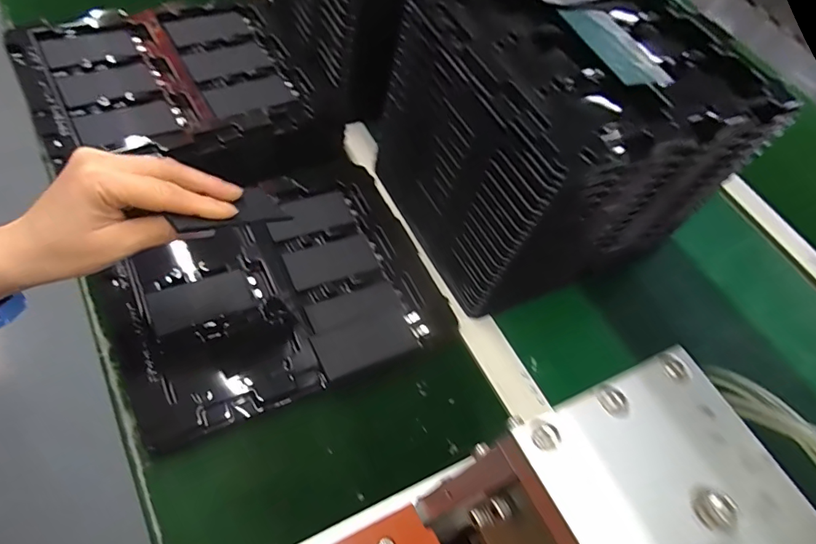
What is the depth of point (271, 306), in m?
0.405
